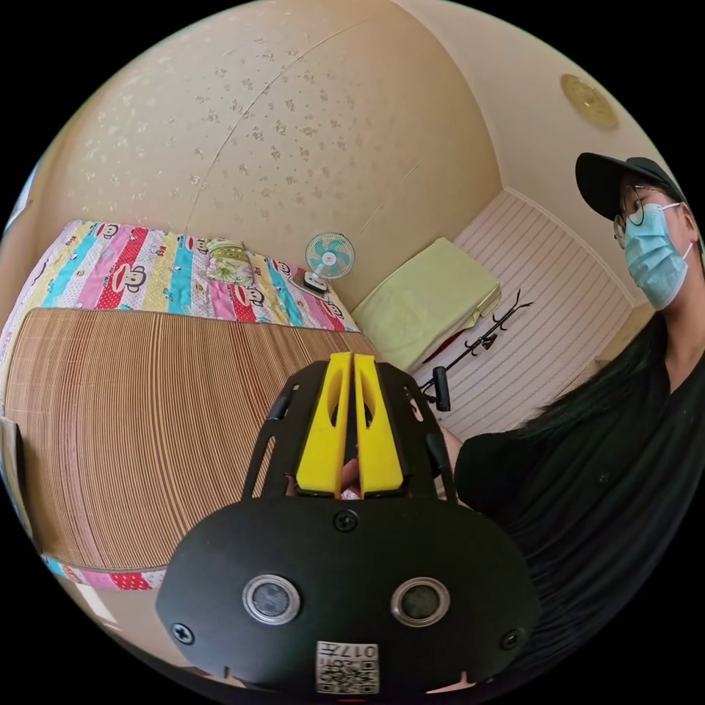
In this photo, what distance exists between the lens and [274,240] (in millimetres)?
1495

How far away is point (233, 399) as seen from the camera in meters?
0.64

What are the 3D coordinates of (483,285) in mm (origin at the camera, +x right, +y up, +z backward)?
(1501, 881, -2119)

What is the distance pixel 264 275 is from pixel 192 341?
87.7 cm

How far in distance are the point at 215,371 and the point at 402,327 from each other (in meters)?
2.09

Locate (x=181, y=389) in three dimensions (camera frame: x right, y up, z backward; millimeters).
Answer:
(-574, -98, -531)

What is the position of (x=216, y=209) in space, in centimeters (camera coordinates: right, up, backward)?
(-99.9, 105.8, -103.1)

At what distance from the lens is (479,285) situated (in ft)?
7.01

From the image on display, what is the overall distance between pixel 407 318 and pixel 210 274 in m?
2.04

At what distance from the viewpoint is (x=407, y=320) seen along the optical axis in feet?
7.90

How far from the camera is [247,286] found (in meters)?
1.16

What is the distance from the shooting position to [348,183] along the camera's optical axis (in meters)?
1.39

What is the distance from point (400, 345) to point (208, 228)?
7.217 ft

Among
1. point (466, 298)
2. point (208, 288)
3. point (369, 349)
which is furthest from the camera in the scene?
point (466, 298)

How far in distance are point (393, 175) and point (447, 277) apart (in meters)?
1.33

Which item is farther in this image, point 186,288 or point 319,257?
point 319,257

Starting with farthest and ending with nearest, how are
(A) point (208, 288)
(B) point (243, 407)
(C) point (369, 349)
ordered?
(C) point (369, 349) → (A) point (208, 288) → (B) point (243, 407)

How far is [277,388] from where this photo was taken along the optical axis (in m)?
0.81

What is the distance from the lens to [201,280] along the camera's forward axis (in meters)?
0.92

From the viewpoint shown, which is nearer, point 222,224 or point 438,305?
point 222,224

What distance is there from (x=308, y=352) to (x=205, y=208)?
4.241 ft

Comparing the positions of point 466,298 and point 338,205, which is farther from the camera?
point 466,298

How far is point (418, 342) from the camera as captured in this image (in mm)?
2322
